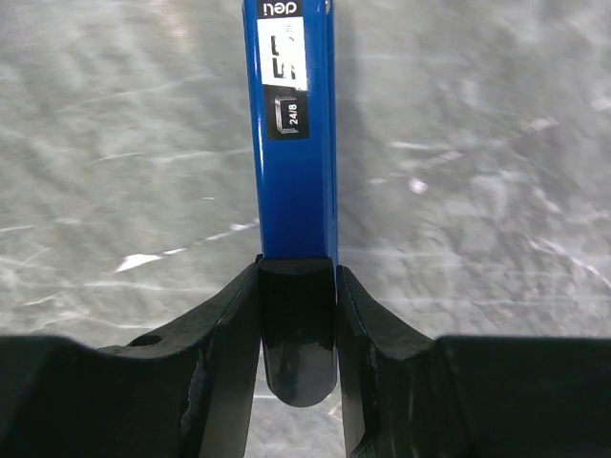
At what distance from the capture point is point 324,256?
132 mm

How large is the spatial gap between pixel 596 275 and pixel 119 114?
239 millimetres

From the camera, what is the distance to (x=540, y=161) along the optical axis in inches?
6.42

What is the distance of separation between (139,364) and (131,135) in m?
0.13

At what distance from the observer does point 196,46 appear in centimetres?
14.1

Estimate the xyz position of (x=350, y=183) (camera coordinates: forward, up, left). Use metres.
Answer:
(0.167, 0.019, -0.017)

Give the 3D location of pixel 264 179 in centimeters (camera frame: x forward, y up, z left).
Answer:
(12.2, 1.5, 1.5)

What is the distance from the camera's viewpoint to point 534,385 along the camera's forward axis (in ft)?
0.10

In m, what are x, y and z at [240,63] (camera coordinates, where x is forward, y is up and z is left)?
(0.144, 0.063, 0.028)

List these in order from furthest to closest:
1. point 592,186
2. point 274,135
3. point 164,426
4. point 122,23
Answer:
point 592,186
point 122,23
point 274,135
point 164,426

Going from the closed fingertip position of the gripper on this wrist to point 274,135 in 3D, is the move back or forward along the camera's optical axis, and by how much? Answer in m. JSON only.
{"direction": "back", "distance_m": 0.033}

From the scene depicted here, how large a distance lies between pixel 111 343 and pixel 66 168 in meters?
0.10

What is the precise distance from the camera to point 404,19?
0.14 meters

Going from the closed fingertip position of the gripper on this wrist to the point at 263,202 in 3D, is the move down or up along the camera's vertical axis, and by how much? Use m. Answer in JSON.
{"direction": "up", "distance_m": 0.027}

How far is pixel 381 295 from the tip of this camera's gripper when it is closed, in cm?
6.5

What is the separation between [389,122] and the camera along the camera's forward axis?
0.508ft

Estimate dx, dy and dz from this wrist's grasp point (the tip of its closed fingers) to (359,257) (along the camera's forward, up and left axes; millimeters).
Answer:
(36, 4, -28)

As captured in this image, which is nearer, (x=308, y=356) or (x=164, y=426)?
(x=164, y=426)

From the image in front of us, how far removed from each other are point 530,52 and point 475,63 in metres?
0.02

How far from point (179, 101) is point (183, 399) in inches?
4.78

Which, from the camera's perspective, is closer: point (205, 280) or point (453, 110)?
point (453, 110)

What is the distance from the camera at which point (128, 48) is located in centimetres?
14.1

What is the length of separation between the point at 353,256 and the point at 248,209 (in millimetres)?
56

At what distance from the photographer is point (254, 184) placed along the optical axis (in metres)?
0.17

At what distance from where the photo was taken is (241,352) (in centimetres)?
11.0

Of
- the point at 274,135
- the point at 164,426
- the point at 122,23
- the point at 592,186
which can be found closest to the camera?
the point at 164,426

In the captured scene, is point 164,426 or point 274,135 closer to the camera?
point 164,426
